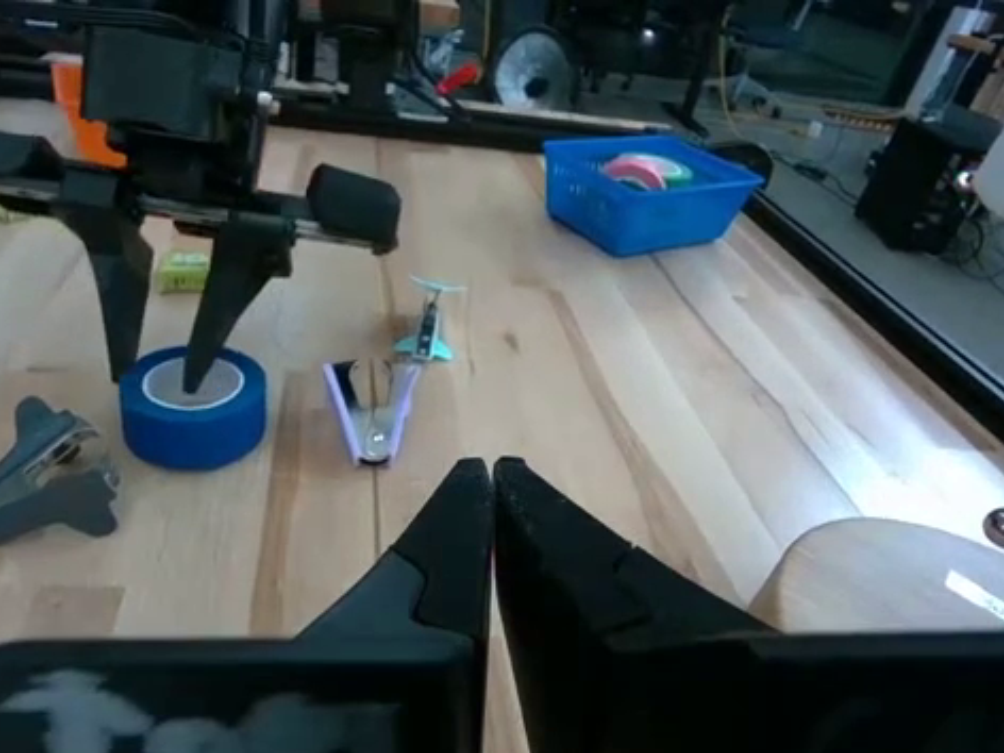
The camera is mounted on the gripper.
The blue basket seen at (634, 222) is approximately 159 millimetres in width.
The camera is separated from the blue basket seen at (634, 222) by 508 millimetres.
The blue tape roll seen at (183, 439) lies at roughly 274 millimetres from the camera.
